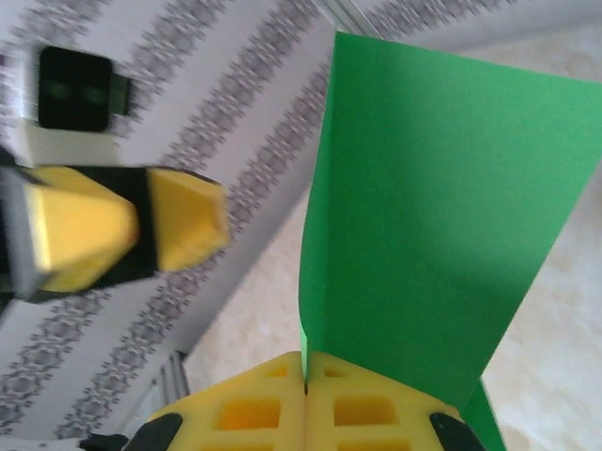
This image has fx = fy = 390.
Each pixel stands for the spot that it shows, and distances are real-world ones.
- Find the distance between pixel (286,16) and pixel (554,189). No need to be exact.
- approx 74 cm
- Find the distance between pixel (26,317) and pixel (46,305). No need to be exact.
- approx 4 cm
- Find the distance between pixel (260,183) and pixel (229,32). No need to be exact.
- approx 28 cm
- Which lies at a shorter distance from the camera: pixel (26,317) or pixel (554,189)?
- The closer one is pixel (554,189).
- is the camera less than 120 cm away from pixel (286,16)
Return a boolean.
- True
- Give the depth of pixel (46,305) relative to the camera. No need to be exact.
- Around 66 cm.
